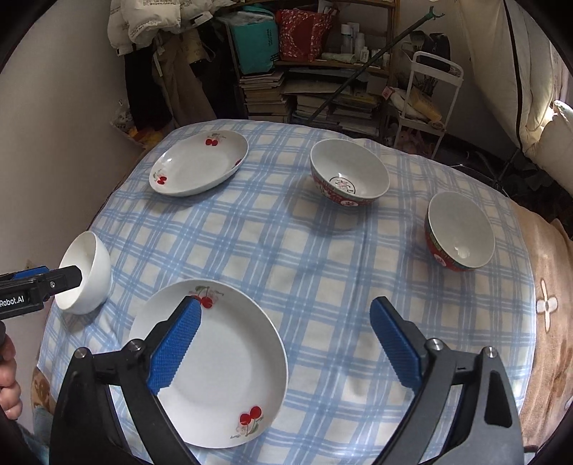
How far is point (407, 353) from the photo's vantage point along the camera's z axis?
6.3 cm

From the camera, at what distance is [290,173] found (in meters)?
0.330

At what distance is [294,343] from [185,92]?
42.82 inches

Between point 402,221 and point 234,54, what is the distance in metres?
0.960

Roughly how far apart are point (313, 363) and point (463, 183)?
403mm

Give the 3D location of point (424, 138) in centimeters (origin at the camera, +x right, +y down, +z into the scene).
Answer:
(74.4, -53.2, 93.2)

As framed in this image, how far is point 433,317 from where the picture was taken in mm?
206

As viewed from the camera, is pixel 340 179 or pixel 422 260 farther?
pixel 340 179

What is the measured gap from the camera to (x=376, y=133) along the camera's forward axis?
0.890 metres

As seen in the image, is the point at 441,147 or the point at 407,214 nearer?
the point at 407,214

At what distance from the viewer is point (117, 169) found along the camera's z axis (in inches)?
36.16

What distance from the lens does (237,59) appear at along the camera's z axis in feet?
2.336

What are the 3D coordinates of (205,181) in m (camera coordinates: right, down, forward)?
(-0.135, -0.093, 0.343)

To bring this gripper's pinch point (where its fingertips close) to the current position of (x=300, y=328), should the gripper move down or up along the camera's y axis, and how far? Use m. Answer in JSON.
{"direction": "down", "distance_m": 0.059}

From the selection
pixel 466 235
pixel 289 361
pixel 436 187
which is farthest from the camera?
pixel 436 187

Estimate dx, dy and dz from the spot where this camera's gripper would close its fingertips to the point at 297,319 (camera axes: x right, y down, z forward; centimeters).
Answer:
(1.1, 5.1, 9.5)

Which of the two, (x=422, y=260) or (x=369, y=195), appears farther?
(x=369, y=195)

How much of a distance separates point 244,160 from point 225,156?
0.047 meters

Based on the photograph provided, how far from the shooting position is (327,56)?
67.9cm

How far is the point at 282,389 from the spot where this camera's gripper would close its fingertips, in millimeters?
111

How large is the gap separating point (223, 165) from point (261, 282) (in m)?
0.229

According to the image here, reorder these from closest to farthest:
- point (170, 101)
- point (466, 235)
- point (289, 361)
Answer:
point (289, 361), point (466, 235), point (170, 101)

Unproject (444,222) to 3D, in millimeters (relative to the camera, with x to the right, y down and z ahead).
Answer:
(222, -21, 250)

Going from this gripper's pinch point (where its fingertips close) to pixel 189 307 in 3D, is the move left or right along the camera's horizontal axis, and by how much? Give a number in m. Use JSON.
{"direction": "left", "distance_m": 0.048}

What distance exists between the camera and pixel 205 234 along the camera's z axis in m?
0.287

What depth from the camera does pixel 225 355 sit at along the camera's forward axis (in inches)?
8.15

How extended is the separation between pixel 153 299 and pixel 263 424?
0.587ft
